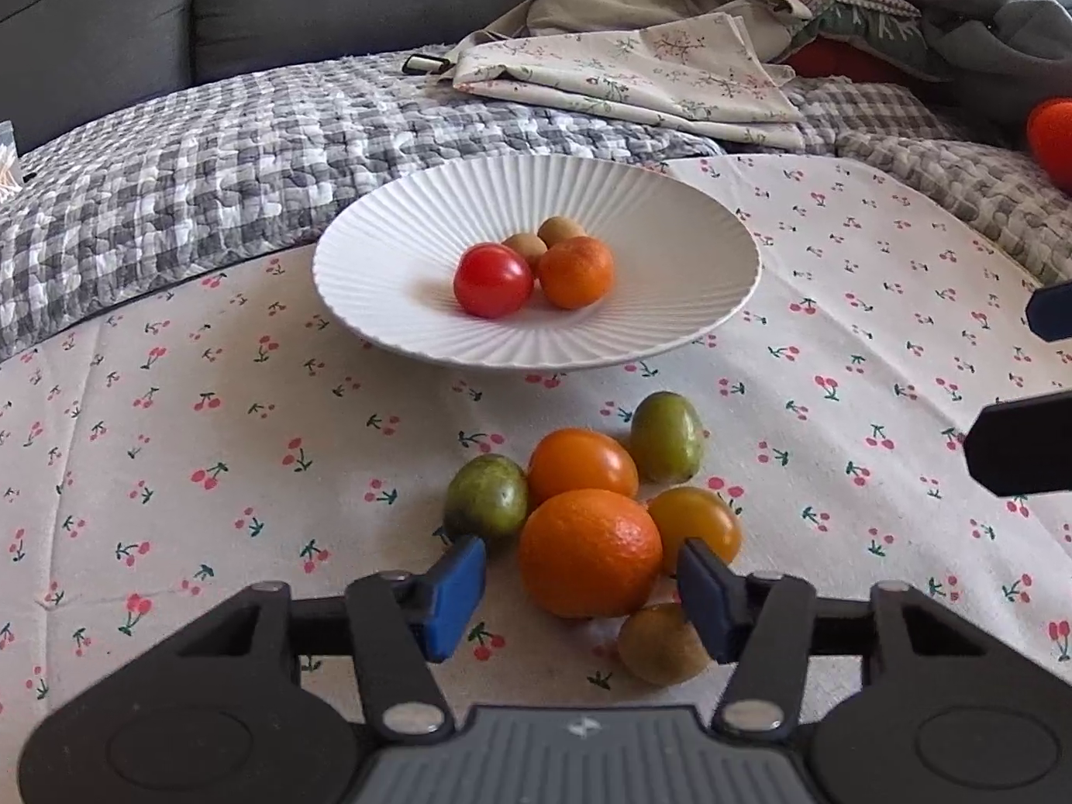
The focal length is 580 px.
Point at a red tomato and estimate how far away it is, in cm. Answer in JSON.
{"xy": [494, 280], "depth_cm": 25.6}
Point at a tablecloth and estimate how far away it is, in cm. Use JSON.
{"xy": [862, 326], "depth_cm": 29.4}
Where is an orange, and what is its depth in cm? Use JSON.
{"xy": [591, 551], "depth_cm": 15.2}
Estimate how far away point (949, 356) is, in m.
0.277
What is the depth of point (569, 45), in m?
0.523
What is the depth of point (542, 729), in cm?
5.7
